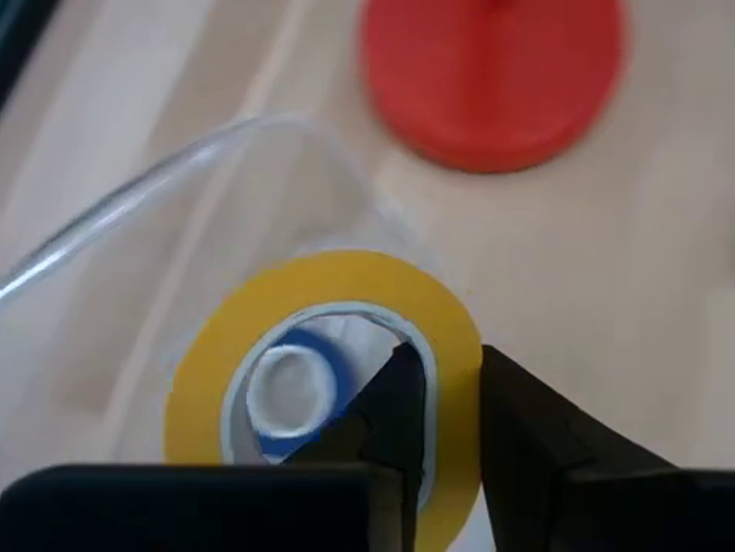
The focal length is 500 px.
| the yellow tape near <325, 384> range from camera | 24.9 centimetres. |
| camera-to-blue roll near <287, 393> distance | 25.3 centimetres. |
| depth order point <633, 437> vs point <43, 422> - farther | Point <43, 422>. |
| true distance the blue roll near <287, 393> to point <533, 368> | 12.7 centimetres. |
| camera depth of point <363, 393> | 8.0 centimetres. |
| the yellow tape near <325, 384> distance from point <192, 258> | 11.0 centimetres. |
